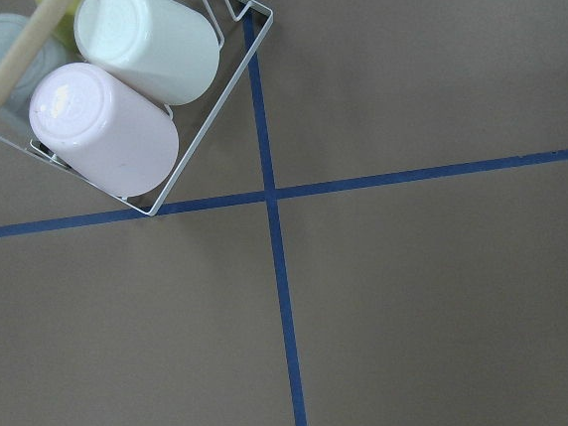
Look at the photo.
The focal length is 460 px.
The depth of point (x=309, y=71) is 440 millimetres.
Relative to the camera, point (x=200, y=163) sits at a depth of 431 millimetres.
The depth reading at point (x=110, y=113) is 271 millimetres.
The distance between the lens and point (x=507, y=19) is 443 millimetres.
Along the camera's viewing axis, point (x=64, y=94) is 271 millimetres out.
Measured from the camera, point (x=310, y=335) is 410 millimetres away.
